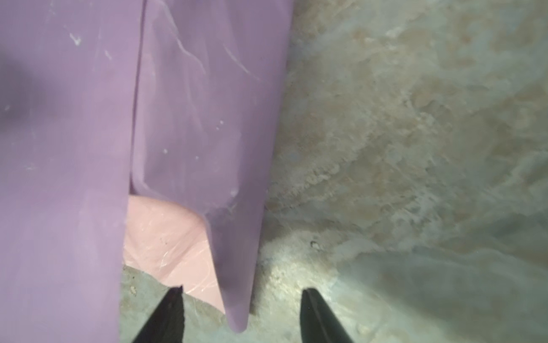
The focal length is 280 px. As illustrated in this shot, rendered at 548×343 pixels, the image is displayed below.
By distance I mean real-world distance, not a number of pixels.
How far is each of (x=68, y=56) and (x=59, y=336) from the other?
0.086m

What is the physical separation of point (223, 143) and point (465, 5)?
10.9cm

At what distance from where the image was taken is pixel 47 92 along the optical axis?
0.082m

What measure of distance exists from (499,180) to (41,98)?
0.544ft

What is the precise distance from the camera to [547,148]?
0.372 feet

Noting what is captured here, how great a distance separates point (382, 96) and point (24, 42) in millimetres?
138

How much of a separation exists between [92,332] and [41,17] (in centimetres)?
9.6

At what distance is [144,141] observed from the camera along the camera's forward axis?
7.4 centimetres

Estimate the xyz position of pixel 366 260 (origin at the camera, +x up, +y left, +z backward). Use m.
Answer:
(-0.036, -0.040, -0.136)

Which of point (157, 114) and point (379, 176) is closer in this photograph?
point (157, 114)

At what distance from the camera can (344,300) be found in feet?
0.460

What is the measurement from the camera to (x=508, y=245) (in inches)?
4.72

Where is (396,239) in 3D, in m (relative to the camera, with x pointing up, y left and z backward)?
(-0.026, -0.051, -0.131)

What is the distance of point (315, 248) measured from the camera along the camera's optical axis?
0.142m

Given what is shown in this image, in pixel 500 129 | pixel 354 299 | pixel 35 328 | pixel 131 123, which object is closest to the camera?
pixel 131 123

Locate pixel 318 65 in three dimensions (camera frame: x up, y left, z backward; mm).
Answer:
(47, -20, -134)

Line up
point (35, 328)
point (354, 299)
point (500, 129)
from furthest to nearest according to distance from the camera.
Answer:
1. point (354, 299)
2. point (500, 129)
3. point (35, 328)

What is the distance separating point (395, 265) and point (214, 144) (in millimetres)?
95

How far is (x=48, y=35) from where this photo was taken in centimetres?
8.0

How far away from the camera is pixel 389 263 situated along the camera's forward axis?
13.3 cm

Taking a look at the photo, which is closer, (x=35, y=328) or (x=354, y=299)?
(x=35, y=328)

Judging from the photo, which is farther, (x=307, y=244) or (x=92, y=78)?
(x=307, y=244)

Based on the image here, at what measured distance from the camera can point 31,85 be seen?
0.276ft
